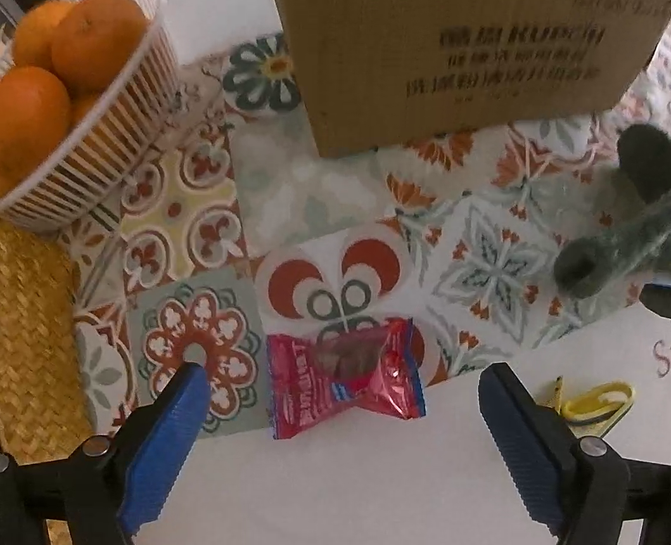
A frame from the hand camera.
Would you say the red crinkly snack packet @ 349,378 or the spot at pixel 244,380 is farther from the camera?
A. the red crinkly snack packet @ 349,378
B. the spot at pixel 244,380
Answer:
B. the spot at pixel 244,380
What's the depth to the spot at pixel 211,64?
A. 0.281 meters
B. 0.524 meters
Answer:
A. 0.281 meters
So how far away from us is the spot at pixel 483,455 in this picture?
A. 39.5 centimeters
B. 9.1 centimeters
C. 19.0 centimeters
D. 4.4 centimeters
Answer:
C. 19.0 centimeters
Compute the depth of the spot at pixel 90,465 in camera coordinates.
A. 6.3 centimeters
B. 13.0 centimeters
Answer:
A. 6.3 centimeters
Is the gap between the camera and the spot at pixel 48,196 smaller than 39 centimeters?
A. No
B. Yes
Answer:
B. Yes
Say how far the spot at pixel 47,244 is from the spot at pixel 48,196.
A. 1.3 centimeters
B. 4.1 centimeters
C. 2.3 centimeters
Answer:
B. 4.1 centimeters
